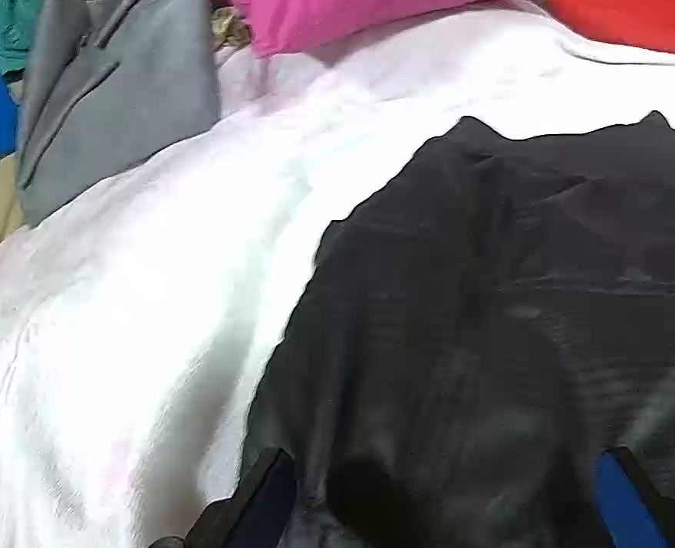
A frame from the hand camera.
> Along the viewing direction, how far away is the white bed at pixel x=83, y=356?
0.225 metres
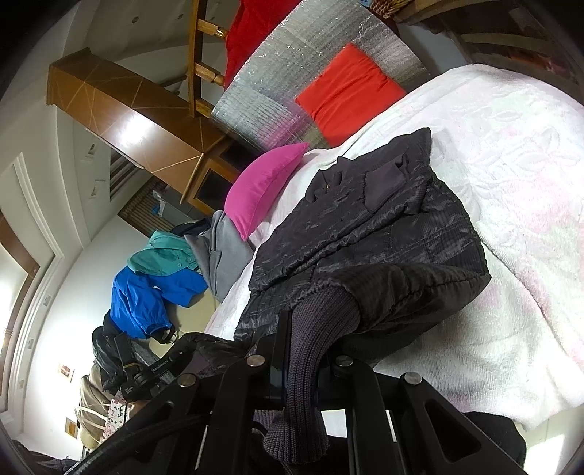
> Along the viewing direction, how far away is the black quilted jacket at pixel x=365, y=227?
0.311 metres
